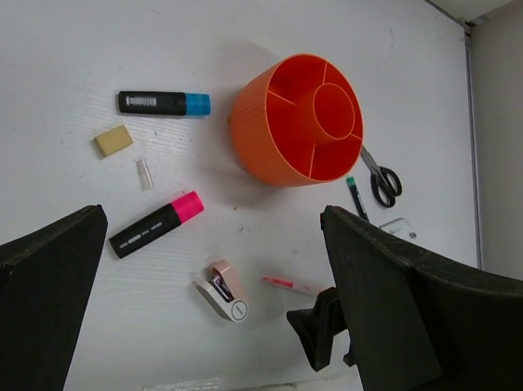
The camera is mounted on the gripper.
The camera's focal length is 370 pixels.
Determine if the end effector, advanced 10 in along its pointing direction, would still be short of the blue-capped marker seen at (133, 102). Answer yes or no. No.
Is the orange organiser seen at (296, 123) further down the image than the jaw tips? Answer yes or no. No.
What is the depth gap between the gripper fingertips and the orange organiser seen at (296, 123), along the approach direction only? 8.1 in.
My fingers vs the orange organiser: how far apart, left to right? Right by 3.2 in.
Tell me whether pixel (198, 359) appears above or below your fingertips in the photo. Below.
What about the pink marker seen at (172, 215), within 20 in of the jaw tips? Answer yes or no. Yes.
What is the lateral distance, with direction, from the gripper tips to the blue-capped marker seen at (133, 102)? Left by 3.6 in.
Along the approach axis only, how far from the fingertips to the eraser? 7.0 in.
